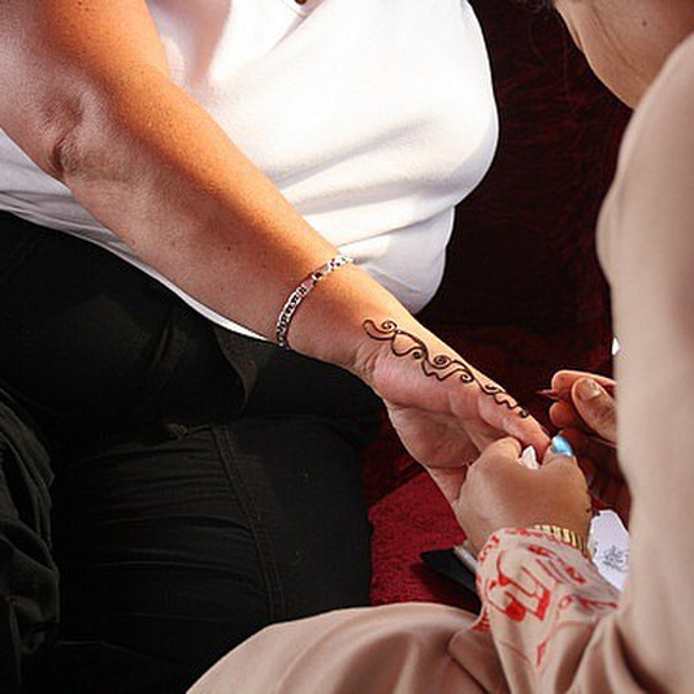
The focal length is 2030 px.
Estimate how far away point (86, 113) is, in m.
1.162
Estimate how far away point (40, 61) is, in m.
1.154
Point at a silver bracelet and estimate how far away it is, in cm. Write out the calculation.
Pixel: (302, 294)
Edges: (274, 339), (339, 254)
Size in the image = √((339 − 274)² + (339 − 254)²) = 107 px
Real size ≈ 6.3 cm
Depth = focal length × real size ÷ size in the image = 2030 × 6.3 ÷ 107 = 119.5 cm
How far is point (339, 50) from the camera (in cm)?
131.9
